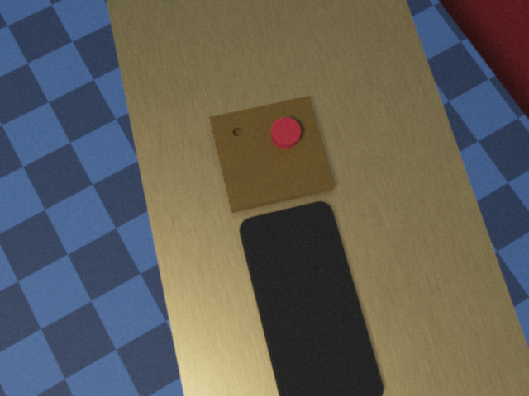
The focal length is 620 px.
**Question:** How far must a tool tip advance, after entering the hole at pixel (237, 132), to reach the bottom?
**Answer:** 4 mm.

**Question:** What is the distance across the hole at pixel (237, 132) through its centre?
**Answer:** 7 mm.

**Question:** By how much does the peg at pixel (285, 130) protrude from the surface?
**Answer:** 9 mm.

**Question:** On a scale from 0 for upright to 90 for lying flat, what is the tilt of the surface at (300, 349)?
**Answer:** 90 deg.

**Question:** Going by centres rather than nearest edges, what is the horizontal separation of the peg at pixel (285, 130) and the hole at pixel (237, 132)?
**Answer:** 38 mm.

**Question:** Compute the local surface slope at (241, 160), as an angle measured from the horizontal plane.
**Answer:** 0 deg.

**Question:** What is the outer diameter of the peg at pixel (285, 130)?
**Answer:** 23 mm.

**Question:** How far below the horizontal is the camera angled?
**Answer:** 74 deg.

